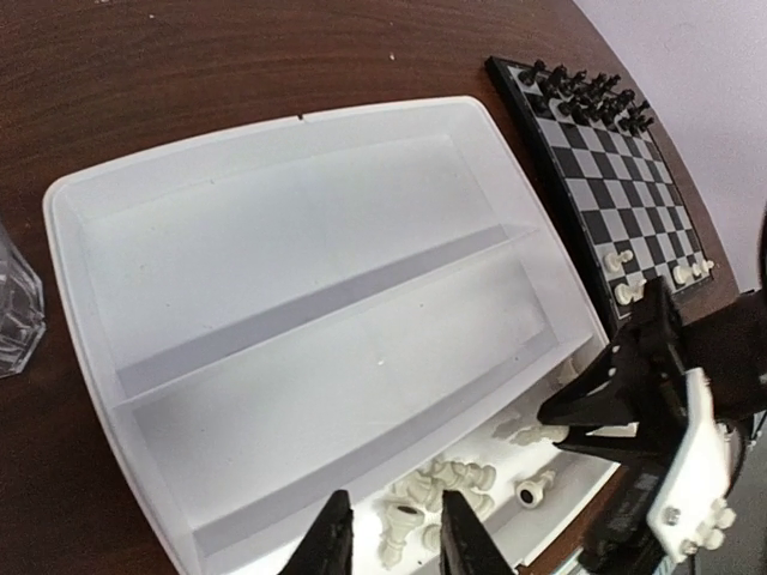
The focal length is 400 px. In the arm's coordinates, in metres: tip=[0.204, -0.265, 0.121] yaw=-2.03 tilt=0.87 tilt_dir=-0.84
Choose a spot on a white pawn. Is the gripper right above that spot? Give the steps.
White pawn: at (400, 520)
Where the gripper would land: (312, 474)
Error right in the picture ≈ 0.044 m
Error up in the picture ≈ -0.023 m
Picture right, in the arm's axes = (cos(yaw), sin(yaw)) = (cos(-2.03), sin(-2.03)) = (-0.443, -0.896)
Picture up, in the arm's axes = (-sin(yaw), cos(yaw)) = (0.896, -0.443)
Move = error right × picture right + error up × picture up = 0.044 × (-0.443, -0.896) + (-0.023) × (0.896, -0.443) = (-0.040, -0.029) m
Target = tip + move = (0.204, -0.265) + (-0.040, -0.029) = (0.164, -0.294) m
Length of the move = √((-0.040)² + (-0.029)²) = 0.049 m
Lined up (within 0.02 m)? 0.049 ≥ 0.02, so no
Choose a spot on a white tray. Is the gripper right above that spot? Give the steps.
White tray: at (307, 298)
Where the gripper would land: (312, 474)
Error right in the picture ≈ -0.008 m
Error up in the picture ≈ 0.090 m
Picture right, in the arm's axes = (cos(yaw), sin(yaw)) = (cos(-2.03), sin(-2.03)) = (-0.443, -0.896)
Picture up, in the arm's axes = (-sin(yaw), cos(yaw)) = (0.896, -0.443)
Move = error right × picture right + error up × picture up = -0.008 × (-0.443, -0.896) + 0.090 × (0.896, -0.443) = (0.084, -0.033) m
Target = tip + move = (0.204, -0.265) + (0.084, -0.033) = (0.288, -0.298) m
Length of the move = √(0.084² + (-0.033)²) = 0.090 m
Lined up (within 0.02 m)? 0.090 ≥ 0.02, so no
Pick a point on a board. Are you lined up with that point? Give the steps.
Board: at (614, 203)
Where the gripper would land: (312, 474)
Error right in the picture ≈ 0.262 m
Error up in the picture ≈ 0.223 m
Picture right, in the arm's axes = (cos(yaw), sin(yaw)) = (cos(-2.03), sin(-2.03)) = (-0.443, -0.896)
Picture up, in the arm's axes = (-sin(yaw), cos(yaw)) = (0.896, -0.443)
Move = error right × picture right + error up × picture up = 0.262 × (-0.443, -0.896) + 0.223 × (0.896, -0.443) = (0.084, -0.334) m
Target = tip + move = (0.204, -0.265) + (0.084, -0.334) = (0.288, -0.599) m
Length of the move = √(0.084² + (-0.334)²) = 0.344 m
Lined up (within 0.02 m)? 0.344 ≥ 0.02, so no
